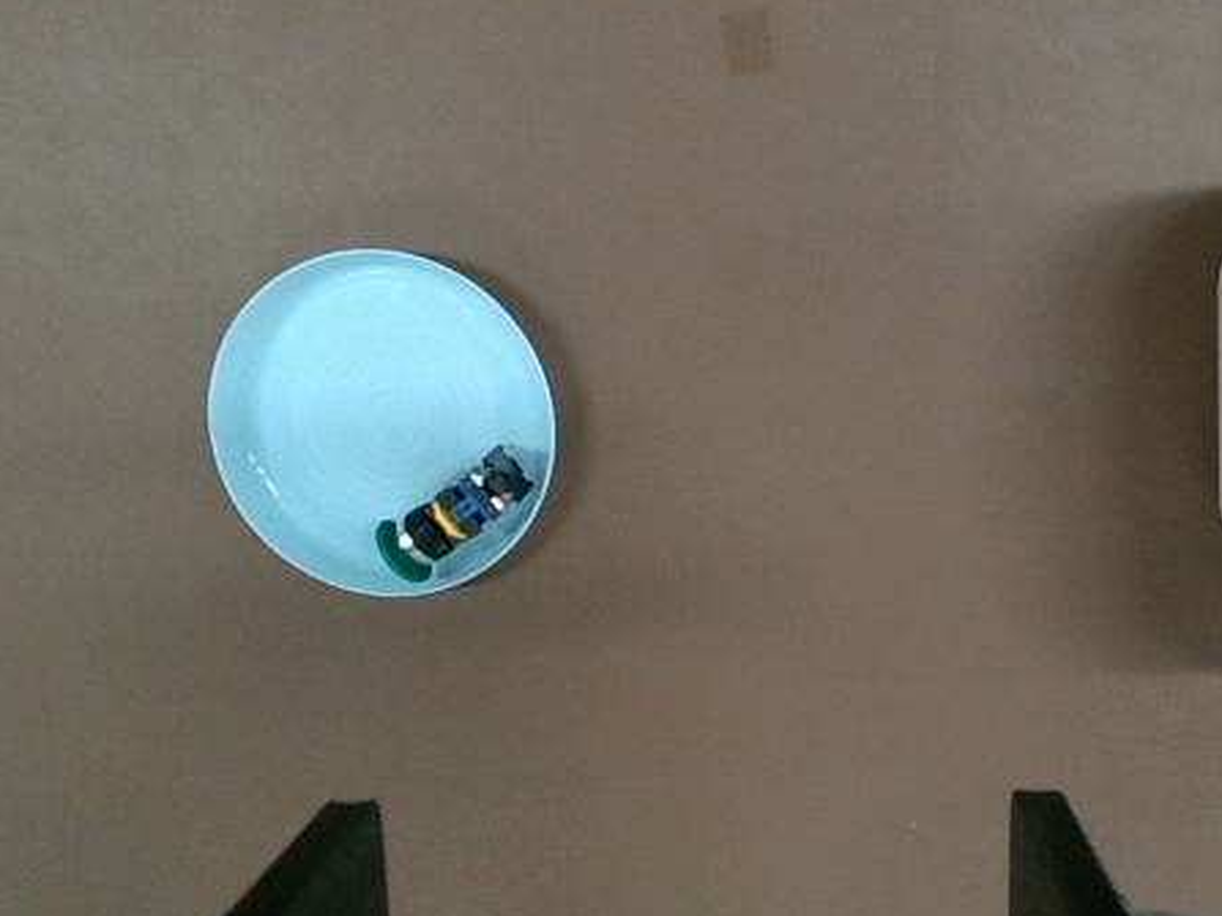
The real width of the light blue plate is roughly 18.5 centimeters.
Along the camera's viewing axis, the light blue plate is 56.3 centimeters out.
